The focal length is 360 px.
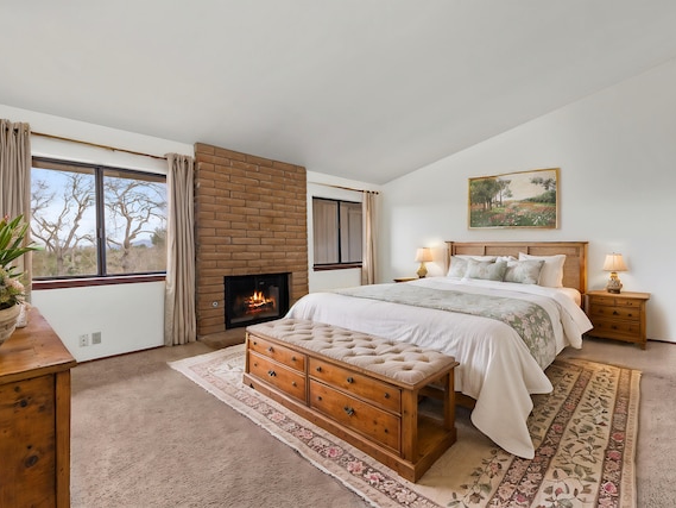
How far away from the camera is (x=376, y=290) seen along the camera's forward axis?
361cm

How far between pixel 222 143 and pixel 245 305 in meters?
2.06

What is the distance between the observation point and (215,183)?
4.32 m

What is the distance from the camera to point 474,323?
89.9 inches

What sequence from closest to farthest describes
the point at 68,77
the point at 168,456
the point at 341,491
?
the point at 341,491
the point at 168,456
the point at 68,77

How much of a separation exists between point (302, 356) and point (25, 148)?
9.74 feet

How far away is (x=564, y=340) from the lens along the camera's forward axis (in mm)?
3170

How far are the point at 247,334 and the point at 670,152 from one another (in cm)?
476

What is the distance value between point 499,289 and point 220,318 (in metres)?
3.22

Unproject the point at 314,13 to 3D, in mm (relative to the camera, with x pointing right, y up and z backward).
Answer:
(-165, 1682, -2530)

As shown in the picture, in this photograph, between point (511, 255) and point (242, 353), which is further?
point (511, 255)

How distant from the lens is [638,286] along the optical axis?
4.02 meters

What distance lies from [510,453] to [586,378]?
1.50 metres

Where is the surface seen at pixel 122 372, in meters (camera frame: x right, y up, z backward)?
(-1.90, -1.05, -3.23)

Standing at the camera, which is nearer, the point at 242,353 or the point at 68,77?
the point at 68,77

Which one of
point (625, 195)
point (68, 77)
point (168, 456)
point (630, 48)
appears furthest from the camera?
point (625, 195)

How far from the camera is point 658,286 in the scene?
391 cm

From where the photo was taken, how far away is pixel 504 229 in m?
4.99

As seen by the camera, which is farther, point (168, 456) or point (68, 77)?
point (68, 77)

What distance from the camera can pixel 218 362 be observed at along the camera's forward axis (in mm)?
3434

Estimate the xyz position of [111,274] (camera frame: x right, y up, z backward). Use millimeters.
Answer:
(-2337, -208, -3775)

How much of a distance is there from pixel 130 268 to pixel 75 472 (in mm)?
2446

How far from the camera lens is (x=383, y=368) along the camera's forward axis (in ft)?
6.26
